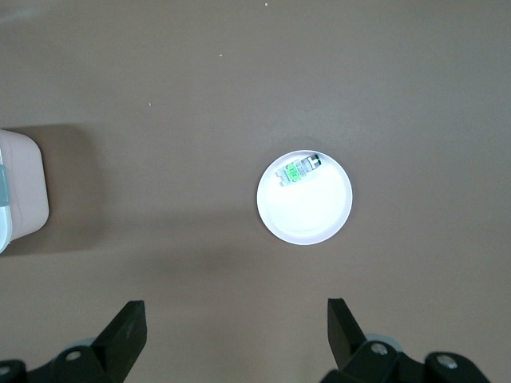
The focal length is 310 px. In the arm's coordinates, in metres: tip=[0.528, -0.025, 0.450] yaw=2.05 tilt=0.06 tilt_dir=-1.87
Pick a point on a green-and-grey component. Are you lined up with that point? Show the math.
Green-and-grey component: pixel (295, 171)
Spot straight below the gripper: (258, 206)
Gap right in the image: about 0.071 m
Gap up in the image: about 0.067 m
Image right, in the arm's axes = (cos(yaw), sin(yaw)) = (cos(2.05), sin(2.05)) = (-0.461, 0.887)
Image up, in the arm's axes = (-sin(yaw), cos(yaw)) = (-0.887, -0.461)
Move = gap right * image right + gap up * image up = 0.071 * (-0.461, 0.887) + 0.067 * (-0.887, -0.461) = (-0.092, 0.032) m
Goal = tip + move = (0.528, -0.025) + (-0.092, 0.032) = (0.436, 0.007) m
Distance to move = sqrt((-0.092)^2 + 0.032^2) = 0.097 m
Lined up (within 0.02 m)? 0.097 >= 0.02, so no
